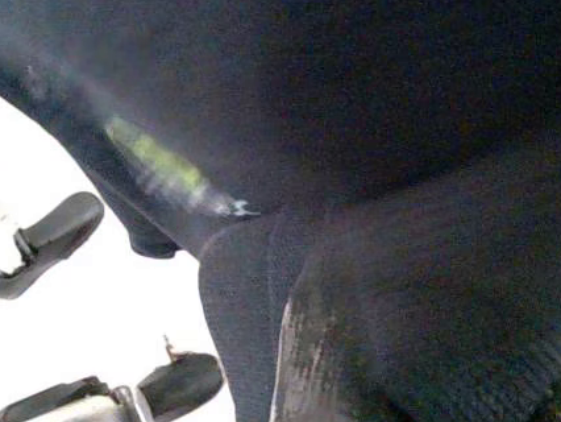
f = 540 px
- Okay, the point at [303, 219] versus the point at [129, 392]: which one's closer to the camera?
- the point at [303, 219]
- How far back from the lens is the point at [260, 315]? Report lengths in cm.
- 11.9 centimetres
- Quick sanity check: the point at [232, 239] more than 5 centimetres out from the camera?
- yes
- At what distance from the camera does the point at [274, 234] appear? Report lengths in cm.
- 11.1 centimetres
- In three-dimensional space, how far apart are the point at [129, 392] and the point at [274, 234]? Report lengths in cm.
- 31.8 centimetres
